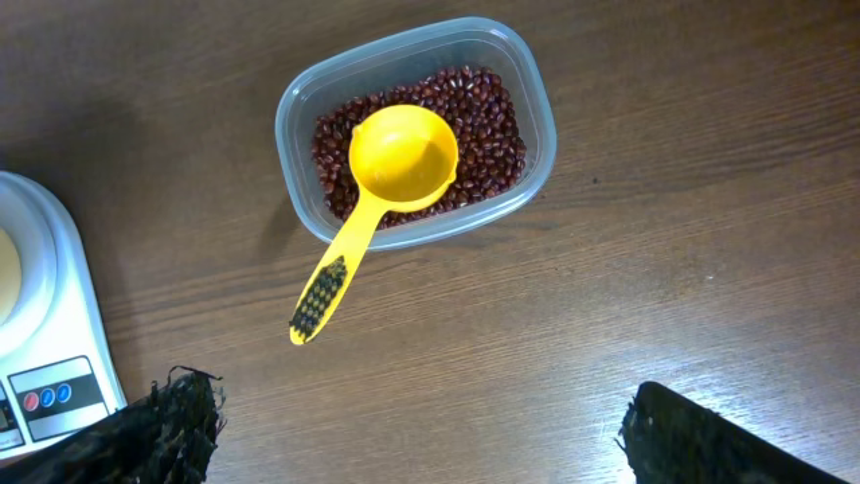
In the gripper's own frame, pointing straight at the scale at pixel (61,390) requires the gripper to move down.
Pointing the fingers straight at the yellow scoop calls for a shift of 1.5 cm left and 1.5 cm up.
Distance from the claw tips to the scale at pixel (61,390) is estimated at 37.3 cm.
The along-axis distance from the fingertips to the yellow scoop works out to 20.3 cm.
